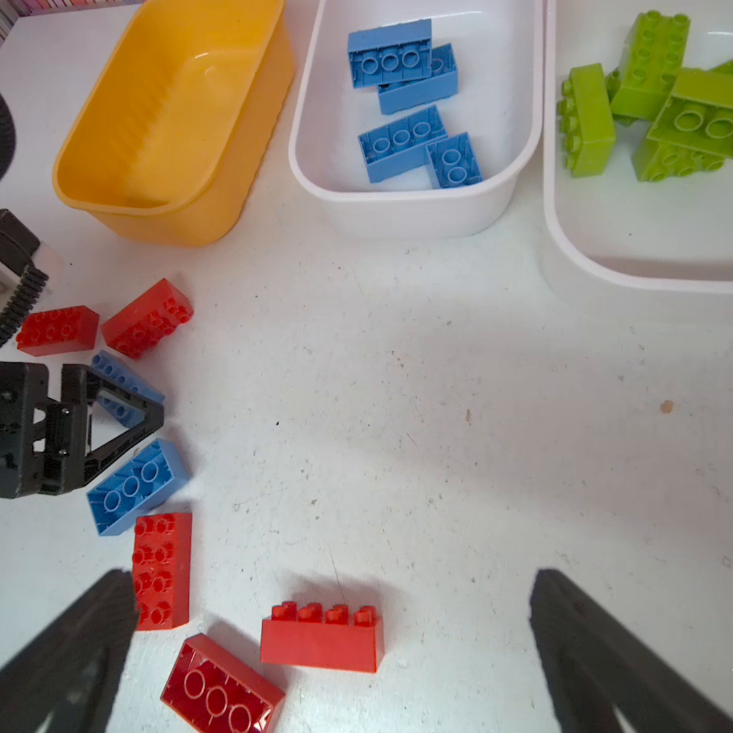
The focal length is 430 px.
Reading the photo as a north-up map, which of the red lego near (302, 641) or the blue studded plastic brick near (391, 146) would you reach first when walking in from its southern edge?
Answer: the red lego
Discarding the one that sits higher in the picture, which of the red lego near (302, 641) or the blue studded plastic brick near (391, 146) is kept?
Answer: the red lego
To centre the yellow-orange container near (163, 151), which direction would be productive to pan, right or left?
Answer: left
